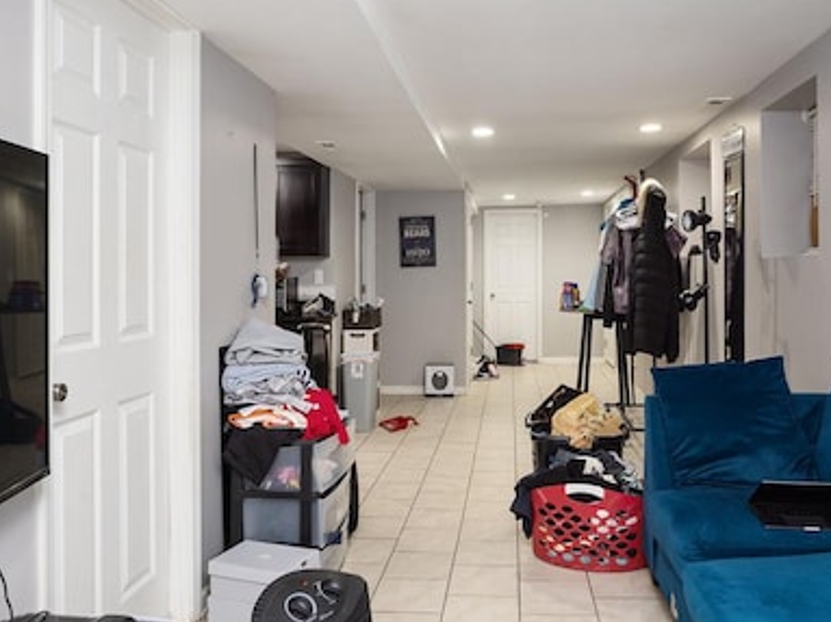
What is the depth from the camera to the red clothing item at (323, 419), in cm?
284.5
